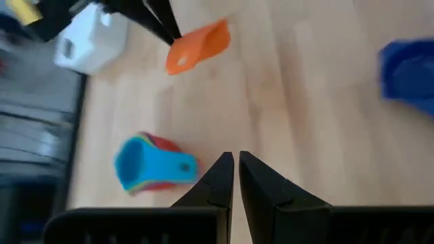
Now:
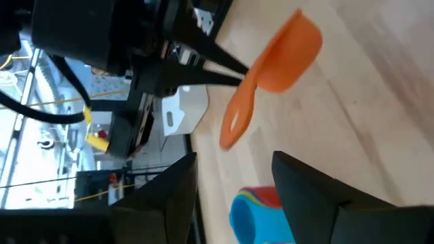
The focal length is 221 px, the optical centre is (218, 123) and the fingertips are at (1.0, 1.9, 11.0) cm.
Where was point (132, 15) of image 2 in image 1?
out of view
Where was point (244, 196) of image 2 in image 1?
[140, 137]
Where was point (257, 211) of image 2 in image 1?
[149, 151]
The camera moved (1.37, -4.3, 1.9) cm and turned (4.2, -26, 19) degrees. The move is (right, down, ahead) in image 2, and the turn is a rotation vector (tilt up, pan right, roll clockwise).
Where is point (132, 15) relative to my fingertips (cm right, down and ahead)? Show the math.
Match in image 1: out of view, so can't triangulate
Depth ≈ 14.7 cm
Right of the camera = (x − centre x) × depth / focal length = (132 − 218) × 14.7 / 221 = -5.7 cm
Down from the camera = (y − centre y) × depth / focal length = (15 − 123) × 14.7 / 221 = -7.2 cm
From the fingertips = (right, down, depth) − fingertips = (-5.7, -7.2, 14.7) − (1.0, 1.9, 11.0) = (-6.7, -9.1, 3.7) cm
Between the fingers? no
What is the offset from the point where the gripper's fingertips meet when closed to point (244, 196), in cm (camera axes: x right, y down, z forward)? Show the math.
Match in image 1: (140, 137)
Lens distortion: small
Without the rotation = (140, 137) rotated by (-4.2, 26, -19) degrees = (253, 160)
Disparity in y = 160 − 196 = -36 px
Pixels from centre = 160 − 123 = 37 px
Depth = (focal length × move down − pixels from centre × move ahead) / disparity = (221 × (-4.3) − 37 × 1.9) / (-36) = (-950.3 − 70.3) / (-36) = -1020.6 / (-36) = 28.4 cm
Right of the camera = (x − centre x) × depth / focal length = (244 − 218) × 28.4 / 221 = 3.3 cm
Down from the camera = (y − centre y) × depth / focal length = (196 − 123) × 28.4 / 221 = 9.4 cm
From the fingertips = (right, down, depth) − fingertips = (3.3, 9.4, 28.4) − (1.0, 1.9, 11.0) = (2.3, 7.5, 17.4) cm
Between the fingers? no
